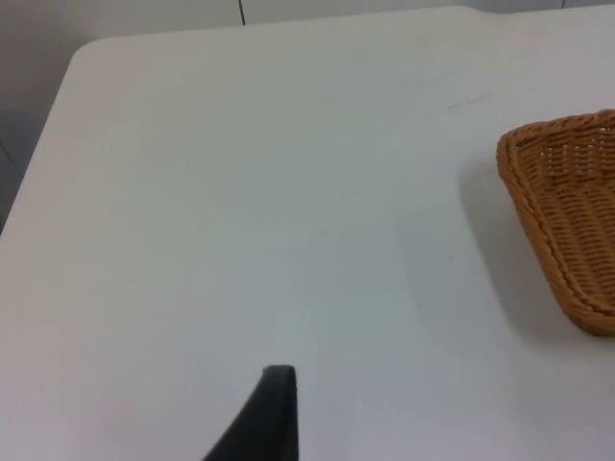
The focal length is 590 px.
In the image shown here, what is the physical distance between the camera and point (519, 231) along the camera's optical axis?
501mm

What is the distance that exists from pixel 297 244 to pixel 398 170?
129 mm

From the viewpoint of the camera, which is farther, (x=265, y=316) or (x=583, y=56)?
(x=583, y=56)

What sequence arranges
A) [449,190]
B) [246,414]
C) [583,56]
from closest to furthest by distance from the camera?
[246,414] → [449,190] → [583,56]

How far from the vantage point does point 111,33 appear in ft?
2.48

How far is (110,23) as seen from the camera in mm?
747

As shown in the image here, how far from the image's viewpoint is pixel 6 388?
1.446 feet

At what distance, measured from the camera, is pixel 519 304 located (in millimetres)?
454

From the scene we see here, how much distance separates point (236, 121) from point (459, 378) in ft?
1.18

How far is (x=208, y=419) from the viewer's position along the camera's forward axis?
1.353 ft

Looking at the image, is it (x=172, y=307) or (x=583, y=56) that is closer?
(x=172, y=307)

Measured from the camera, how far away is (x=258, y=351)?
1.459ft

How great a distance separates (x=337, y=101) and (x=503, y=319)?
1.016 ft

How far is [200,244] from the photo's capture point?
52.1cm

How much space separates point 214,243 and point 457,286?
0.21m

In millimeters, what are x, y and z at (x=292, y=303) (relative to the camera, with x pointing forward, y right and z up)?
(472, -15, -50)

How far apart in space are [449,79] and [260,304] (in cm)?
34.7

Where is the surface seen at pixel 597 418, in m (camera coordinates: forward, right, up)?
(0.392, 0.189, -0.117)

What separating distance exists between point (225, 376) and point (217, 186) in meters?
0.20

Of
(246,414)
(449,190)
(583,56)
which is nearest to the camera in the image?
(246,414)

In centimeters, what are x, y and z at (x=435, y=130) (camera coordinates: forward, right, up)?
(59.6, 12.6, 11.2)

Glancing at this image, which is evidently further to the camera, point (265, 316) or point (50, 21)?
point (50, 21)

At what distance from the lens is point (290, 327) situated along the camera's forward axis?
45.7cm
